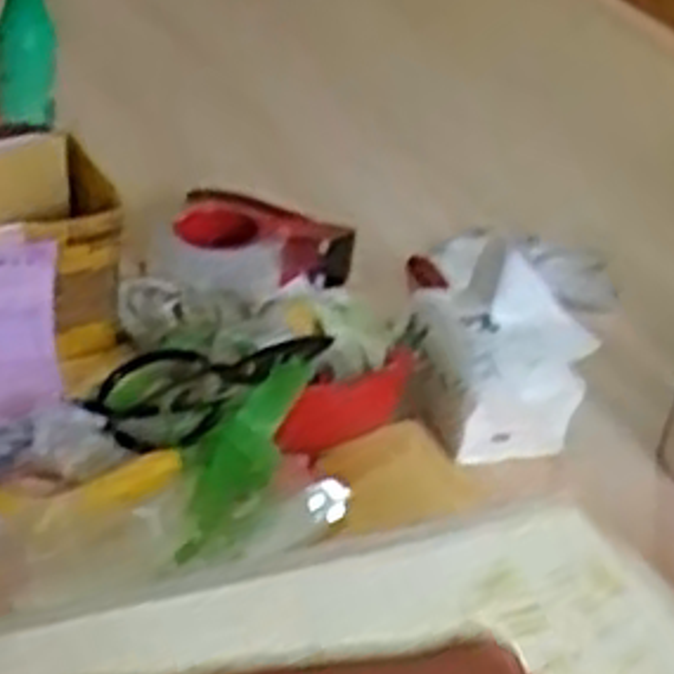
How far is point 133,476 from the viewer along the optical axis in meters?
0.94

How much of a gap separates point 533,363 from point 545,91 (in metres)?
0.91

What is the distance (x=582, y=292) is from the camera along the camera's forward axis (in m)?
1.41

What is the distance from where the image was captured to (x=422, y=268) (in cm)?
133.0

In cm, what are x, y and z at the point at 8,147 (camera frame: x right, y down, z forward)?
(-26.5, -15.3, 112.8)

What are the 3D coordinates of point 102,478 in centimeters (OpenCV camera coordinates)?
(-15.7, 9.5, 93.8)

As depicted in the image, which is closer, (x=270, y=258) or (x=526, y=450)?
(x=526, y=450)

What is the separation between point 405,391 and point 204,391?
165 millimetres

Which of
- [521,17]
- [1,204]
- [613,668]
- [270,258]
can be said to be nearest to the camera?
[613,668]

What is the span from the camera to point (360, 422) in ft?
3.55

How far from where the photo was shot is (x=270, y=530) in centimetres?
98.0

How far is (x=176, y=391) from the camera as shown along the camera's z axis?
1.02 m

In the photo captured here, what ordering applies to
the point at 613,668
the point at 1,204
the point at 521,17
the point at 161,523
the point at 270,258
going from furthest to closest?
the point at 521,17 > the point at 270,258 > the point at 1,204 > the point at 161,523 > the point at 613,668

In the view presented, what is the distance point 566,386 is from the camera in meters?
1.14

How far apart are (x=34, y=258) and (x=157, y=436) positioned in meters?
0.16

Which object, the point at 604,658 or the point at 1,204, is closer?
the point at 604,658

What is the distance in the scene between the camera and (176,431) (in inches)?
39.51

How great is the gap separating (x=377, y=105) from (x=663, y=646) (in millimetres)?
1272

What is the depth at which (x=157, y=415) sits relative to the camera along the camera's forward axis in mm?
1012

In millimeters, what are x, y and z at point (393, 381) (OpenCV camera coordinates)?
(43, 35, 1088)

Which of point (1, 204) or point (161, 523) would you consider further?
point (1, 204)

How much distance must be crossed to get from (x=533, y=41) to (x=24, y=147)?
0.96 metres

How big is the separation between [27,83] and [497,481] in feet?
2.09
